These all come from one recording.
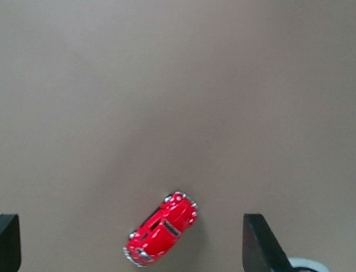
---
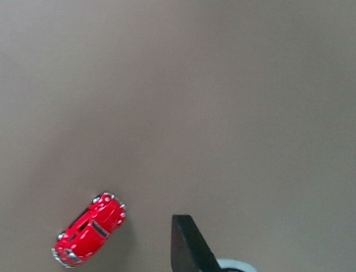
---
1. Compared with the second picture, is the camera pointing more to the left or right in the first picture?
left
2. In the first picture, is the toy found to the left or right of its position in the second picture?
right
